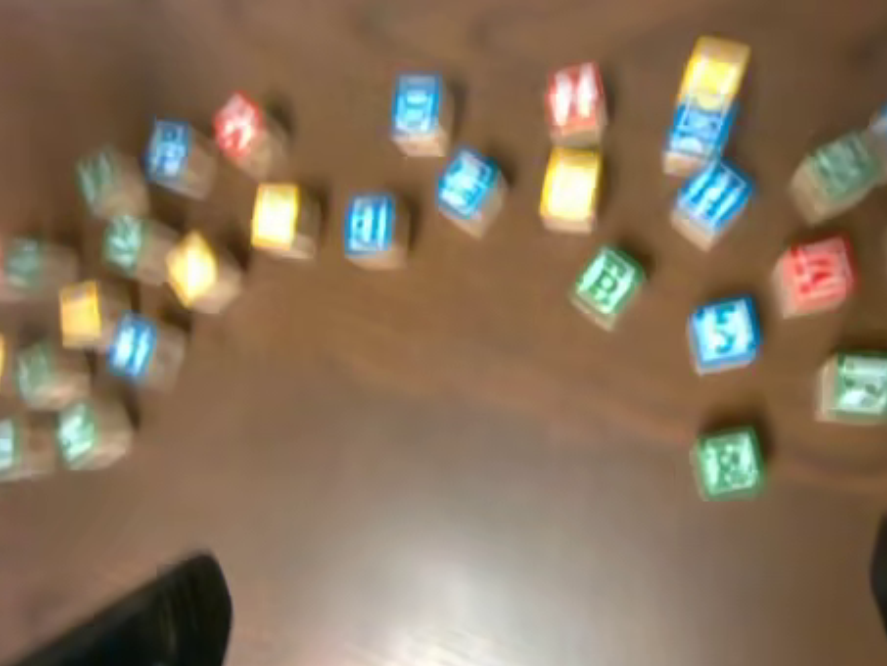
From the camera's view, does putting your hand on the right side of the yellow-topped cube located at (574, 169) and pushing move the yellow-topped cube located at (574, 169) toward the green block located at (725, 451)? No
In a copy of this image mirrored top-to-bottom, is the yellow-topped cube located at (574, 169) to the right or left of the blue cube located at (713, 196)? Left
